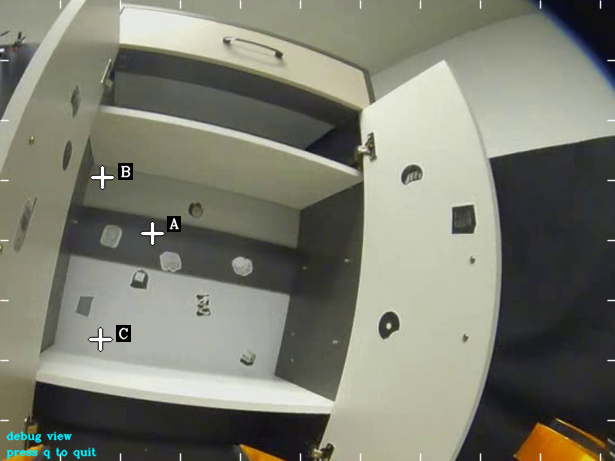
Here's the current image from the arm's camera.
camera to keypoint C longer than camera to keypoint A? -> no
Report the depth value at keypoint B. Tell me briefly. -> Looks like 0.179 m.
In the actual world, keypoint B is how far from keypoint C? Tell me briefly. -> Best guess: 0.107 m.
